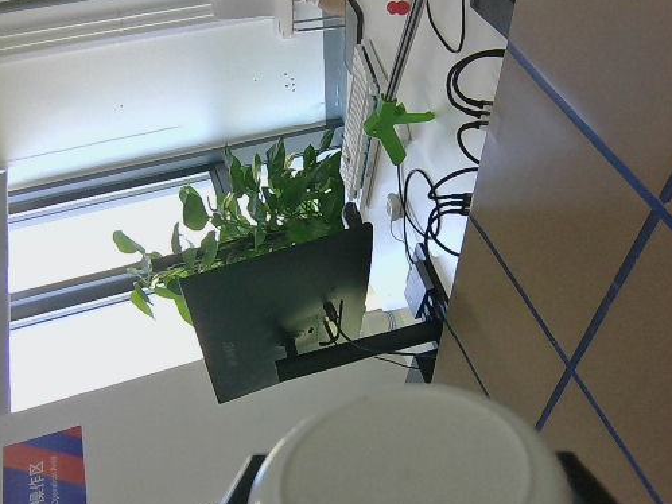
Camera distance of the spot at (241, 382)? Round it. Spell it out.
one hundred twenty-four centimetres
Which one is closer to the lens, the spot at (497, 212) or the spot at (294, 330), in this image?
the spot at (497, 212)
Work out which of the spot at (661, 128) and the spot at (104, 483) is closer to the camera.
the spot at (661, 128)
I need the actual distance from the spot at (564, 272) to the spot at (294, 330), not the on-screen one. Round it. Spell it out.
sixty-four centimetres
